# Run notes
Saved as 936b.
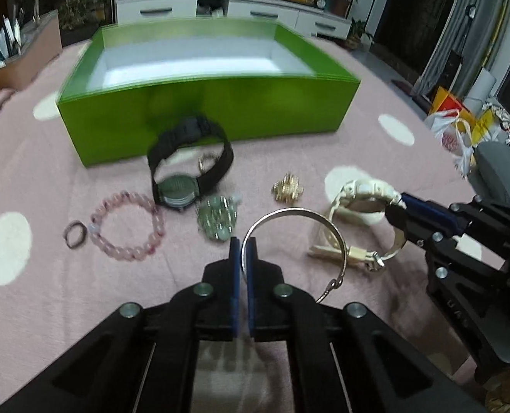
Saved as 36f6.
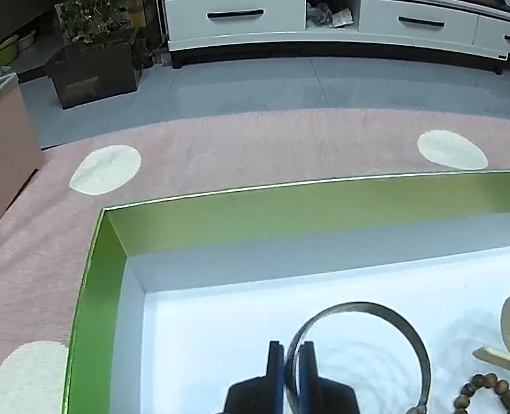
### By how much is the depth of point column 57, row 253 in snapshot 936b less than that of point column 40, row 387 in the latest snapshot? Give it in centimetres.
5.0

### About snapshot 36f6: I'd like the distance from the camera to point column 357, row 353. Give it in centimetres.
18.4

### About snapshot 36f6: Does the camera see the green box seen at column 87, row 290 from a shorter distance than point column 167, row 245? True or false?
true

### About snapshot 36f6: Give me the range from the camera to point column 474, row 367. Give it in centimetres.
16.7

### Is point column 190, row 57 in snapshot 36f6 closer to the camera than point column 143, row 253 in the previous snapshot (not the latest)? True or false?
false

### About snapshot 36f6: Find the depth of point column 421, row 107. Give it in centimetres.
130.3

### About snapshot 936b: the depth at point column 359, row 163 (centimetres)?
24.1

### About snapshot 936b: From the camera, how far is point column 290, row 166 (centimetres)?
21.6

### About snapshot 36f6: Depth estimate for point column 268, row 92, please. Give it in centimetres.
140.0

